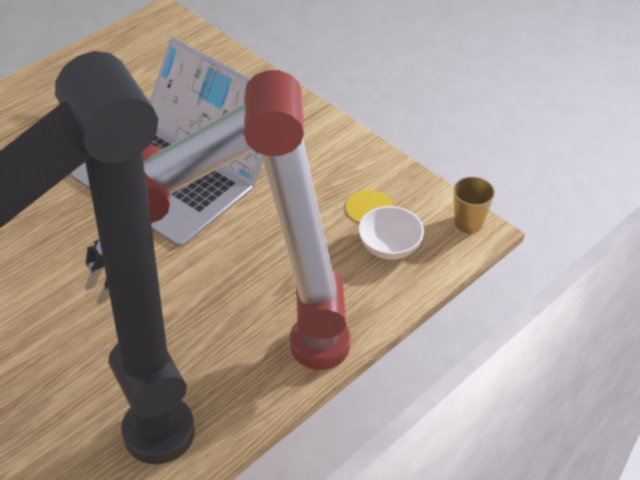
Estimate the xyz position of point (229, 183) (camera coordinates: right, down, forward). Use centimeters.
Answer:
(-19.2, -12.0, 215.2)

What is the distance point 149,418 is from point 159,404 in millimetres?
62

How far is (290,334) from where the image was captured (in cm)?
185.9

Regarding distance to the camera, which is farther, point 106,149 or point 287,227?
point 287,227

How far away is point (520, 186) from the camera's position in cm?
329.1

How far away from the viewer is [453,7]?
13.008ft

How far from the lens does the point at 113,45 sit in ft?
8.190

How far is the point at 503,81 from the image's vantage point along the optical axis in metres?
3.656

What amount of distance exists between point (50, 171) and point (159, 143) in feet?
3.439

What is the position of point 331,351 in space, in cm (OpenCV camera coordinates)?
(2.1, 20.1, 183.0)

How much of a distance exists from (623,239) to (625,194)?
209.0 centimetres

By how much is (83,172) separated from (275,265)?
1.599ft

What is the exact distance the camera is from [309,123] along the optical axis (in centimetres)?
230.5

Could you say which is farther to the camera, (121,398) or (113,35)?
(113,35)

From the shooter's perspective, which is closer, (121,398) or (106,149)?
(106,149)

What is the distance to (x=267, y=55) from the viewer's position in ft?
12.302

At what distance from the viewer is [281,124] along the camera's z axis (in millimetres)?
1419
